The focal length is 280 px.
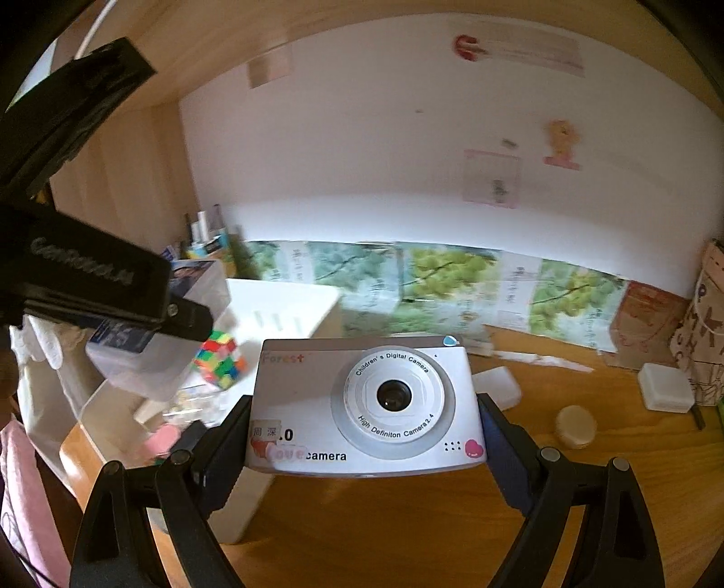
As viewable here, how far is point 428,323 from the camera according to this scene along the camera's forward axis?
399mm

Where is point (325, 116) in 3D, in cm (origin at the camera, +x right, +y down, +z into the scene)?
(-5.8, -28.3, 31.2)

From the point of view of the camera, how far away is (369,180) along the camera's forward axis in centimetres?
35.3

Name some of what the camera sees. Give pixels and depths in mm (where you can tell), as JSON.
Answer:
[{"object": "wooden desk", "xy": [615, 445]}, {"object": "floss box", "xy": [150, 344], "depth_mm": 95}, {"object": "round yellowish lid", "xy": [574, 425], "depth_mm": 217}, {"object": "bin", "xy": [290, 303], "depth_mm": 373}]

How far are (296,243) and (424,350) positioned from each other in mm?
404

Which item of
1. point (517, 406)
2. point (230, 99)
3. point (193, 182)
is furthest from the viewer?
point (193, 182)

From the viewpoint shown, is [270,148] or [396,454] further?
[270,148]

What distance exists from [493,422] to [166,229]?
1.923 feet

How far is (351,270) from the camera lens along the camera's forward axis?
1.486ft

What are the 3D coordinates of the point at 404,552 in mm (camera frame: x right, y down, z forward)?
(31, 189, 167)

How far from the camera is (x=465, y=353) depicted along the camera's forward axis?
0.111 meters

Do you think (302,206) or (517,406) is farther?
(302,206)

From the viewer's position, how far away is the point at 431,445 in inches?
3.51

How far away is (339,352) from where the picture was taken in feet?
0.364

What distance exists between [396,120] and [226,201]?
351 millimetres

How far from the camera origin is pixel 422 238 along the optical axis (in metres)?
0.376

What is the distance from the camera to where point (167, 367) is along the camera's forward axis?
0.340 feet

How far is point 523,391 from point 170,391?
332 millimetres
